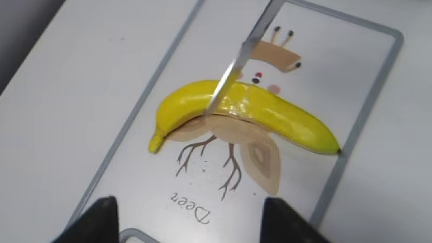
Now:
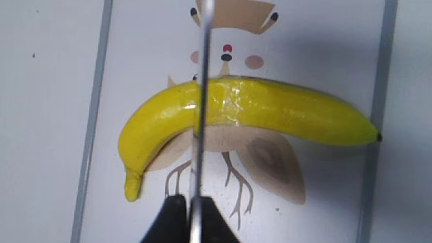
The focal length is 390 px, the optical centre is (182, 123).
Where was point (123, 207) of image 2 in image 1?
[144, 156]
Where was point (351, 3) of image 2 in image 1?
[351, 73]
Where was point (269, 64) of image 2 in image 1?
[283, 93]
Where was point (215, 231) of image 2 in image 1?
on the gripper
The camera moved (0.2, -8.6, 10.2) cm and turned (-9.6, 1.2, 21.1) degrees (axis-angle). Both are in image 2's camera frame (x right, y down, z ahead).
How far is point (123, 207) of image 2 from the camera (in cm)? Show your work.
Match in image 1: (144, 156)
Lens distortion: small
Corrected for the turn = (144, 156) rotated by (9.6, -1.2, -21.1) degrees = (139, 105)
Disparity in y = 105 - 207 = -102 px
Pixels from centre = 105 - 123 = -18 px
Depth = (focal length * move down - pixels from centre * move ahead) / disparity = (390 * (-8.6) - (-18) * 10.2) / (-102) = (-3354 - (-183.6)) / (-102) = -3170.4 / (-102) = 31.1 cm
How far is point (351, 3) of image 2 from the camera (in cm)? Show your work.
Match in image 1: (351, 73)
Lens distortion: small
Corrected for the turn = (351, 73) rotated by (9.6, -1.2, -21.1) degrees = (307, -53)
Disparity in y = -53 - 3 = -56 px
Pixels from centre = -53 - 123 = -176 px
Depth = (focal length * move down - pixels from centre * move ahead) / disparity = (390 * (-8.6) - (-176) * 10.2) / (-56) = (-3354 - (-1795.2)) / (-56) = -1558.8 / (-56) = 27.8 cm
